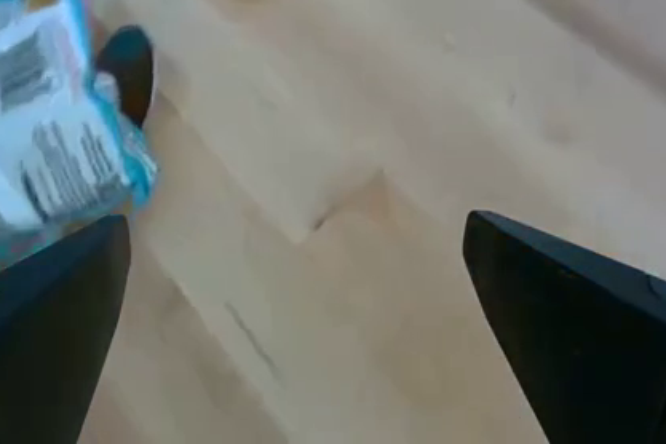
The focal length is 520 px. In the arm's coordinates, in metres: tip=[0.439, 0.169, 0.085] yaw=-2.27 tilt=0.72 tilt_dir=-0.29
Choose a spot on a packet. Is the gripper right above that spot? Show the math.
Packet: at (19, 147)
Where the gripper would land: (371, 271)
Gap right in the picture: about -0.114 m
Gap up in the picture: about 0.041 m
Picture right, in the arm's axes = (cos(yaw), sin(yaw)) = (cos(-2.27), sin(-2.27)) = (-0.644, -0.765)
Picture up, in the arm's axes = (-sin(yaw), cos(yaw)) = (0.765, -0.644)
Move = gap right * picture right + gap up * picture up = -0.114 * (-0.644, -0.765) + 0.041 * (0.765, -0.644) = (0.105, 0.061) m
Goal = tip + move = (0.439, 0.169) + (0.105, 0.061) = (0.544, 0.230) m
Distance to move = sqrt(0.105^2 + 0.061^2) = 0.121 m
Lined up (within 0.02 m)? 0.121 >= 0.02, so no
